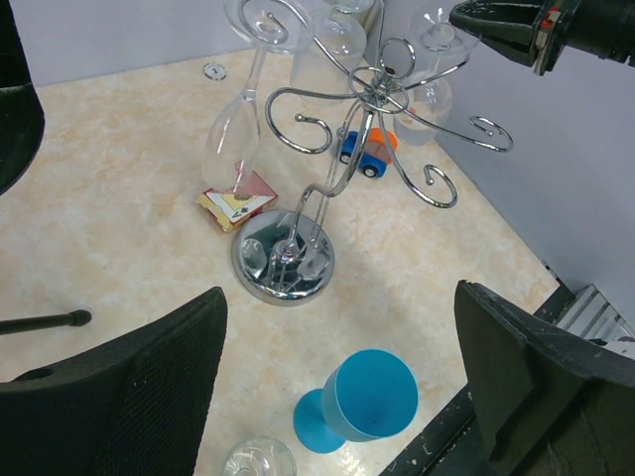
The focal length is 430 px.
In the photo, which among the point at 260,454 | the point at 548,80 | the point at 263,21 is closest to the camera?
the point at 263,21

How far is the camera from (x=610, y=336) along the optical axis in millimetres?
747

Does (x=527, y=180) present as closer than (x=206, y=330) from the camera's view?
No

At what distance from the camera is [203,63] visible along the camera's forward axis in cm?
77.3

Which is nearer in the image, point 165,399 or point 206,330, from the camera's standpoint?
point 165,399

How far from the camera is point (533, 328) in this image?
0.318ft

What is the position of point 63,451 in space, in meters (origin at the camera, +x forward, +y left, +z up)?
(0.064, 0.037, -0.031)

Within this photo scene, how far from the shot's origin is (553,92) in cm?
72.1

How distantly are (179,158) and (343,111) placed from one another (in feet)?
1.096

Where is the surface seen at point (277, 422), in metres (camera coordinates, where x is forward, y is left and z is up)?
(0.515, 0.047, -0.221)

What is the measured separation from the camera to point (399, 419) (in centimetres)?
39.7

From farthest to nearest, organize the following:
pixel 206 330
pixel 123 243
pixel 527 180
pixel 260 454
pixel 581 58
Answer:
pixel 527 180 → pixel 581 58 → pixel 123 243 → pixel 260 454 → pixel 206 330

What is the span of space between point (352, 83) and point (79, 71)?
508 mm

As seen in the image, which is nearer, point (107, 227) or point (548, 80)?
point (107, 227)

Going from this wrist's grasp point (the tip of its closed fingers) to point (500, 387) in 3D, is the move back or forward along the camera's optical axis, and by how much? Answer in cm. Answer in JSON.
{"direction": "back", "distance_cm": 4.5}

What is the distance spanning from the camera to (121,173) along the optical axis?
61.6cm

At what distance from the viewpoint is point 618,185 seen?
0.695 meters

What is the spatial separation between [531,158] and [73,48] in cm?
78.5

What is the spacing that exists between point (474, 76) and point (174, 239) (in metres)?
0.640

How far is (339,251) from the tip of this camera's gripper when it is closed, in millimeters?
515

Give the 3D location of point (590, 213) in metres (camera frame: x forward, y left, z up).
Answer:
(0.750, -0.502, 0.045)

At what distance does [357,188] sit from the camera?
0.739 metres

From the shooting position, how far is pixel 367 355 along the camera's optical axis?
41.9 cm

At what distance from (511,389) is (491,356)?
14 millimetres

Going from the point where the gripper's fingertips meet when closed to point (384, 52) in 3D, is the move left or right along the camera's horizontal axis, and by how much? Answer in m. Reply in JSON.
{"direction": "right", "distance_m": 0.046}

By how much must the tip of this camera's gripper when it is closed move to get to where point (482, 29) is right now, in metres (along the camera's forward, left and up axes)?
(0.230, -0.140, 0.210)

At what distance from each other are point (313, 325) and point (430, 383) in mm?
187
